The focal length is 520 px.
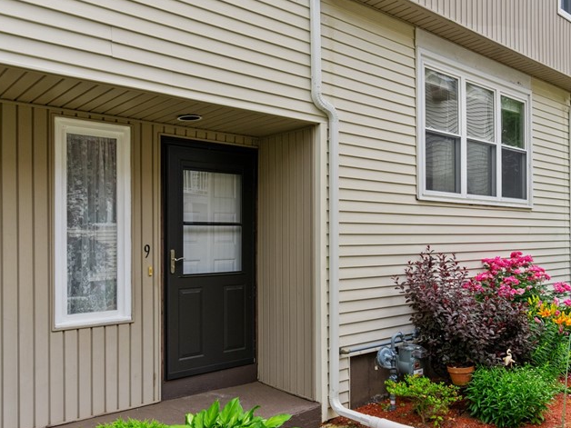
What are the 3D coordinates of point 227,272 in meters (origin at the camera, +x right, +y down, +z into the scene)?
(-0.50, 0.51, 4.66)

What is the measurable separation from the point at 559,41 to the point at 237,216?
4.99m

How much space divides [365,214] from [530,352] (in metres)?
2.12

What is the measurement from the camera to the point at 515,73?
254 inches

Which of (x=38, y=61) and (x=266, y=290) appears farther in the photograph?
(x=266, y=290)

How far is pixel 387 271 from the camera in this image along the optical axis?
4784mm

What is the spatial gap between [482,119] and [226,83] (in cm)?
359

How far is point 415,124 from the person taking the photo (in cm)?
514

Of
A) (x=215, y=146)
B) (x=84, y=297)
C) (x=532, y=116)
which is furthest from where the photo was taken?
(x=532, y=116)

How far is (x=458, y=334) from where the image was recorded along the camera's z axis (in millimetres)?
4423

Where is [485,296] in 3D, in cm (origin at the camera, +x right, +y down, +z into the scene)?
(194, 80, 492)

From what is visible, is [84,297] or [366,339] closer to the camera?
[84,297]

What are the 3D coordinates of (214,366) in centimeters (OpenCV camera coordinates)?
(-59, 129, 447)

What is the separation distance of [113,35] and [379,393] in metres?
3.62

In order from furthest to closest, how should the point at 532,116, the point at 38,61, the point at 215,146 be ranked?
the point at 532,116 → the point at 215,146 → the point at 38,61

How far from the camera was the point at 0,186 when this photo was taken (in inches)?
139

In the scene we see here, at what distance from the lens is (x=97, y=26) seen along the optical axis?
3152 millimetres

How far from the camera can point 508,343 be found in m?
4.67

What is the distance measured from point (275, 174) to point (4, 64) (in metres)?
2.32

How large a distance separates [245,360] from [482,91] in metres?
4.06

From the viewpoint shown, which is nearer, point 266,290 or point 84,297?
point 84,297

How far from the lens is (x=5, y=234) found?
354cm

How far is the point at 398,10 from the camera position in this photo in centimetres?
483
